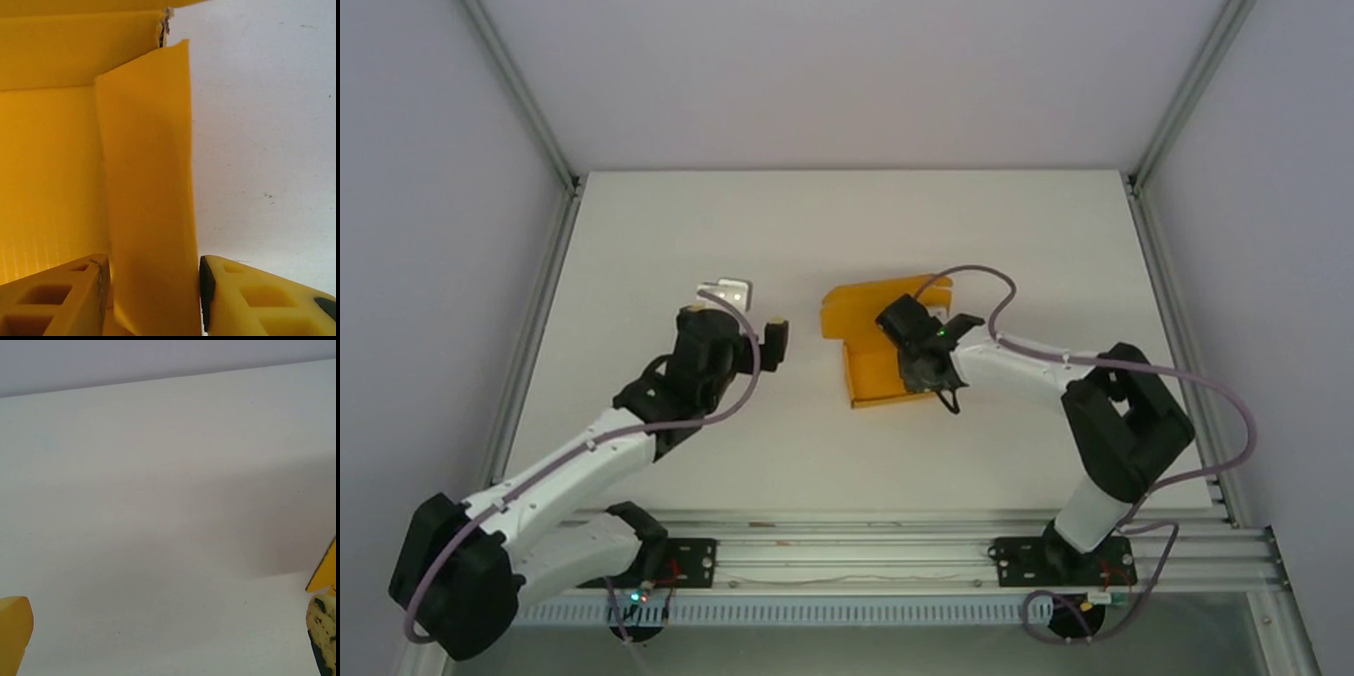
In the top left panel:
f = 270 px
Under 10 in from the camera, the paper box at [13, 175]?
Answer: Yep.
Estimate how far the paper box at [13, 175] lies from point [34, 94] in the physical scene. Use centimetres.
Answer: 3.5
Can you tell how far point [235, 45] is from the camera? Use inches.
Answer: 4.8
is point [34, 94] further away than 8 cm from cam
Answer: Yep.
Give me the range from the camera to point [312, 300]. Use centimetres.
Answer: 6.4
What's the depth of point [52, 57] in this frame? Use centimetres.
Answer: 10.4
